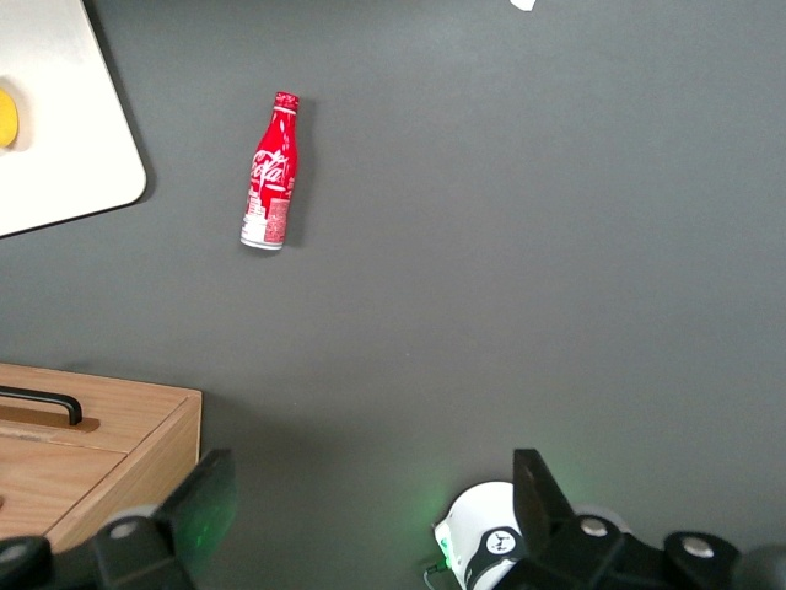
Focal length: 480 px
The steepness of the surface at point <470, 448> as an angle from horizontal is 0 degrees.
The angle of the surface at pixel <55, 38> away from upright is 85 degrees.
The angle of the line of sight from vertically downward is 13 degrees.
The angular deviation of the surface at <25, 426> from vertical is 0 degrees.
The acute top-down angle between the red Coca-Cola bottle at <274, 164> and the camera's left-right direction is 79 degrees.
